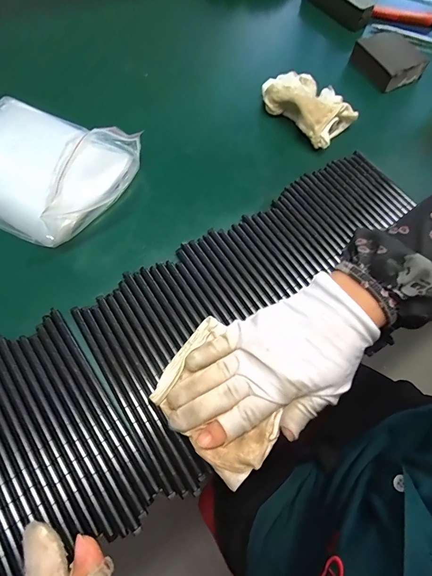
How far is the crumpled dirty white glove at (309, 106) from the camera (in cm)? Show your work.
Edges: (269, 78), (341, 133)
Real span ≈ 10.9 cm
Span in pixels = sqrt((341 - 269)^2 + (133 - 78)^2) = 91 px
Focal length ≈ 320 px
Depth = focal length * real span / span in pixels = 320 * 10.9 / 91 = 38.3 cm
